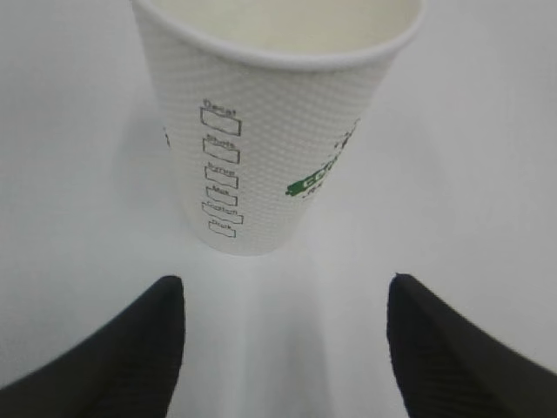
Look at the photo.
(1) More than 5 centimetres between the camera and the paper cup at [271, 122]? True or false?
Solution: true
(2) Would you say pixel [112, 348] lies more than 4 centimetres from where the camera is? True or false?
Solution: true
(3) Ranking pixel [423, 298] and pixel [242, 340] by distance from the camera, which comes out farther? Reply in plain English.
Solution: The more distant is pixel [242, 340].
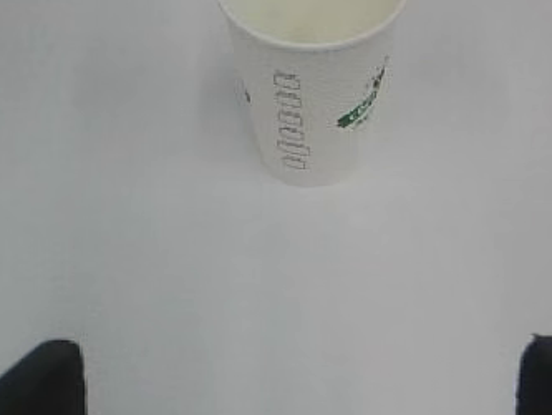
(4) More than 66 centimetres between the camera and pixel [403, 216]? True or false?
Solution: false
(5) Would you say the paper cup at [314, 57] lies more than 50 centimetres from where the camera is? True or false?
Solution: false
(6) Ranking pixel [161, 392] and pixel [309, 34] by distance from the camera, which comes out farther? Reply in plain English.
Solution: The more distant is pixel [309, 34].
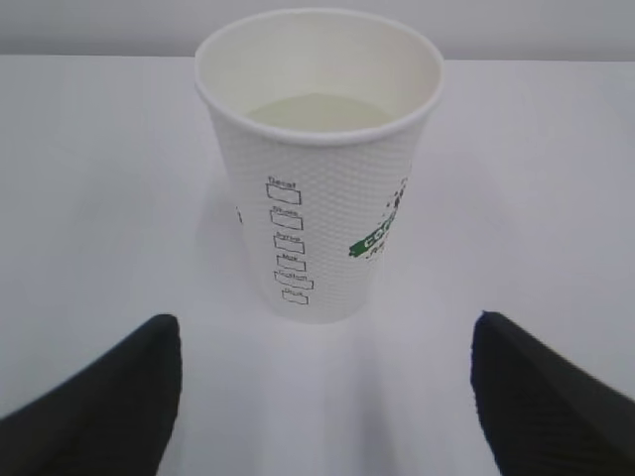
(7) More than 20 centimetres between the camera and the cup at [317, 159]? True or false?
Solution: false
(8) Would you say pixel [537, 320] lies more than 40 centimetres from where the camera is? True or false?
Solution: false
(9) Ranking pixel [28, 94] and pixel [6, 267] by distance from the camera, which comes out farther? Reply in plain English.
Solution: The more distant is pixel [28, 94].
